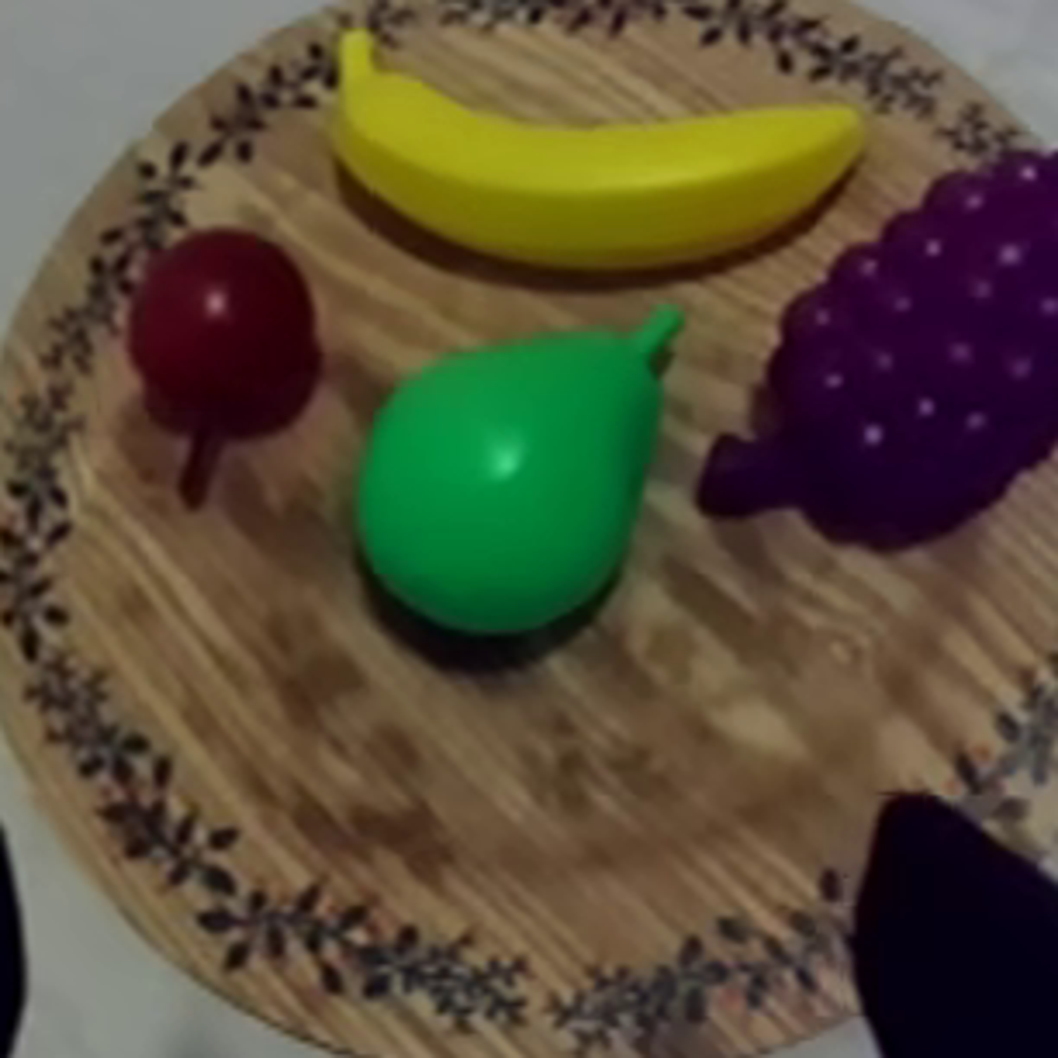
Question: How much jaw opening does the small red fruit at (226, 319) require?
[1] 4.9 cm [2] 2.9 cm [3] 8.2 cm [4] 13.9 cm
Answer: [1]

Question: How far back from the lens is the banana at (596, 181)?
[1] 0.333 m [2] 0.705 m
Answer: [1]

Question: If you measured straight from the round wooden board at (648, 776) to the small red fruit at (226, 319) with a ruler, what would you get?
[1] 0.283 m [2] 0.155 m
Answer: [2]

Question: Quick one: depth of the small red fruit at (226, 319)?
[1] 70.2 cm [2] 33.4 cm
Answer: [2]

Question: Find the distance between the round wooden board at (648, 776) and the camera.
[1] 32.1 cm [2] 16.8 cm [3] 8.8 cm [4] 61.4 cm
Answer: [1]

